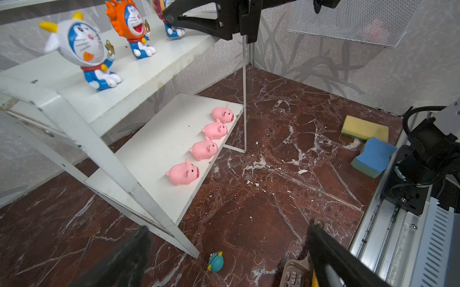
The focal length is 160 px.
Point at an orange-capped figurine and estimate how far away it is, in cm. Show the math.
Location: (122, 11)
Edge pixels: (119, 35), (142, 18)
Apparent span = sqrt((142 - 119)^2 + (35 - 18)^2) = 29 px
Actual span: about 2.7 cm
Depth = focal length * actual span / apparent span = 160 * 2.7 / 29 = 14.9 cm
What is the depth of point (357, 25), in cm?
50.5
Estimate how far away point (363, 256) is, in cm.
31.8
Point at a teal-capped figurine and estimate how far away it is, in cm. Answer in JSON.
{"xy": [216, 259], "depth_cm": 29.9}
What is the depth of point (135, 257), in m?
0.081
